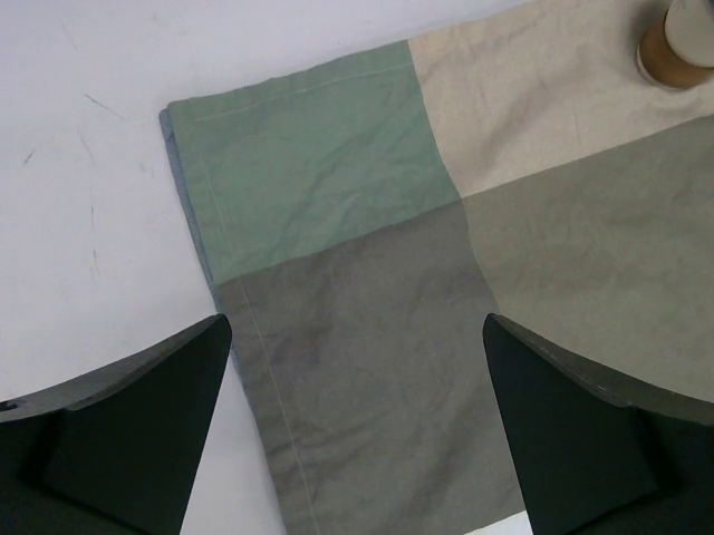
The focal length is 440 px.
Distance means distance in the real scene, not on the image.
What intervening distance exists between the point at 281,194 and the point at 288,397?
0.531 ft

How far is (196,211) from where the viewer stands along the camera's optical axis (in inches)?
13.93

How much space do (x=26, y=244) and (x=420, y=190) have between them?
32.7 centimetres

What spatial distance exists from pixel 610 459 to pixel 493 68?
1.247 feet

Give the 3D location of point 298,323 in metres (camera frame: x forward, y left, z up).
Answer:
(0.346, 0.048, -0.039)

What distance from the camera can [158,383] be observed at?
9.9 centimetres

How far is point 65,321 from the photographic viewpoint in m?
0.35

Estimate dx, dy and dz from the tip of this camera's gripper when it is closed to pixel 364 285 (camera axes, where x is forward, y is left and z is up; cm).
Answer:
(20.1, -0.6, 0.8)

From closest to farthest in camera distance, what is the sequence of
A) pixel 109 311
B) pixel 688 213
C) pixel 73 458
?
pixel 73 458
pixel 109 311
pixel 688 213

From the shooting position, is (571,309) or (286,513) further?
(571,309)

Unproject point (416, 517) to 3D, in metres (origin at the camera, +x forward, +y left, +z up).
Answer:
(0.330, -0.044, -0.185)

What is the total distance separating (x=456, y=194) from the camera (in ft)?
1.19

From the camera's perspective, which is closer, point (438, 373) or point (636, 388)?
point (636, 388)

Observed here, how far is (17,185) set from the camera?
36.1cm

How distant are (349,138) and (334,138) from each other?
0.043ft

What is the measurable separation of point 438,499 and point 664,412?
1.002ft

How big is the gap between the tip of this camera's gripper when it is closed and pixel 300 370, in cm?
20.5

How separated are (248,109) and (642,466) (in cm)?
37.0

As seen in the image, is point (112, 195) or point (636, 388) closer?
point (636, 388)

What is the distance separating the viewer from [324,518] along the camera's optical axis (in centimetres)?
32.3

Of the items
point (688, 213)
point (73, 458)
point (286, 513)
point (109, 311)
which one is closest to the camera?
point (73, 458)

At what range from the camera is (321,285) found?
349 mm

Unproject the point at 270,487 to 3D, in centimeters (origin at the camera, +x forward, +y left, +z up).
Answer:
(33.2, 6.8, -16.2)

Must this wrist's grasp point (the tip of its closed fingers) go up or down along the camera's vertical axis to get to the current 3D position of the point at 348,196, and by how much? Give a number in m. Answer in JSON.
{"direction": "up", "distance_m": 0.081}

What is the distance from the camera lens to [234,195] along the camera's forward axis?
35.6 centimetres

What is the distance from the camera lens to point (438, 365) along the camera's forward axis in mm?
347

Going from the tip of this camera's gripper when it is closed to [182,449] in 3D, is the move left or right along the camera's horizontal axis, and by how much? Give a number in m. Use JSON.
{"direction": "left", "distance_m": 0.043}
